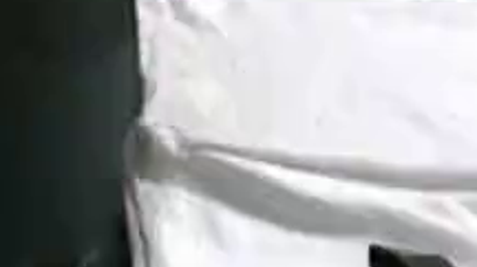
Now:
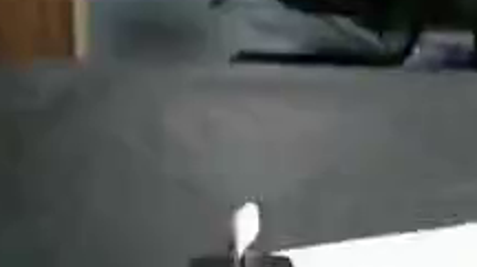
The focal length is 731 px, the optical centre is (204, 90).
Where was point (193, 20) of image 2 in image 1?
hidden
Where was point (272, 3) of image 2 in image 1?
hidden
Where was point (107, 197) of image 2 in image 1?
[95, 15]
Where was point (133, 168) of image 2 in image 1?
[119, 1]
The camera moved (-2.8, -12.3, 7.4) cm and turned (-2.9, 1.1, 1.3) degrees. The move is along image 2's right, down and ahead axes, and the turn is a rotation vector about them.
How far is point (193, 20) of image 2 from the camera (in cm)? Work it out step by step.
In image 1: hidden, so can't triangulate
Depth ≈ 244.2 cm
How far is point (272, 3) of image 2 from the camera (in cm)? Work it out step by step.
In image 1: hidden, so can't triangulate
Depth ≈ 260.4 cm
